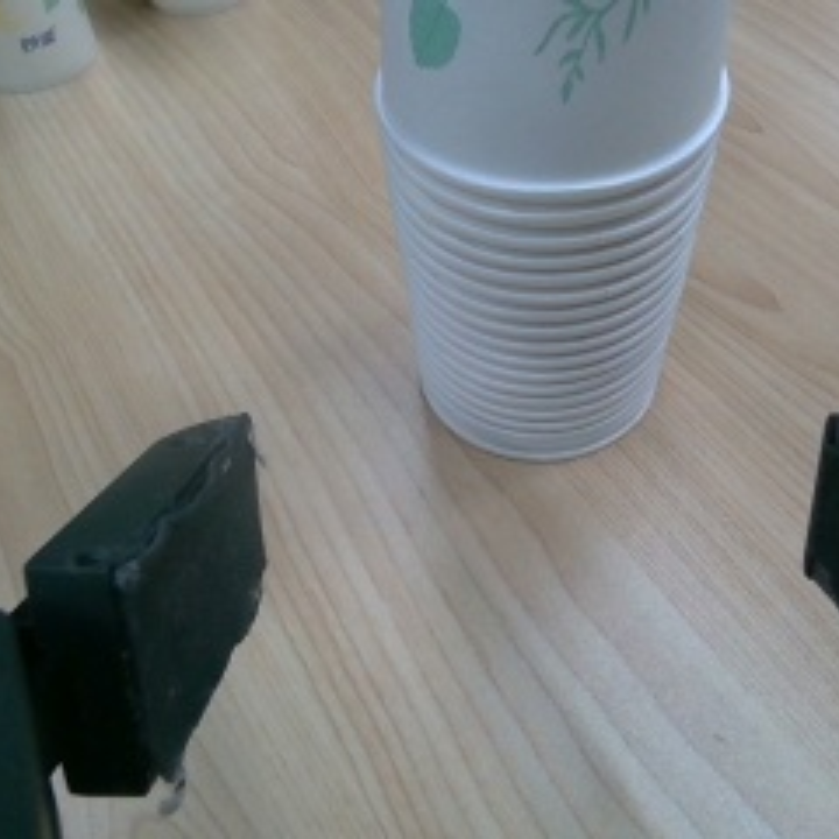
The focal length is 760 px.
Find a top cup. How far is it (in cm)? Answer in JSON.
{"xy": [543, 92], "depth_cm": 12.4}
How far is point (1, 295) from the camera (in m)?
0.261
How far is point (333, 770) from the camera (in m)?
0.172
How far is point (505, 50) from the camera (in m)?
0.120
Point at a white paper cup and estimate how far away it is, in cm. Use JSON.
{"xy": [26, 40], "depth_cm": 31.7}
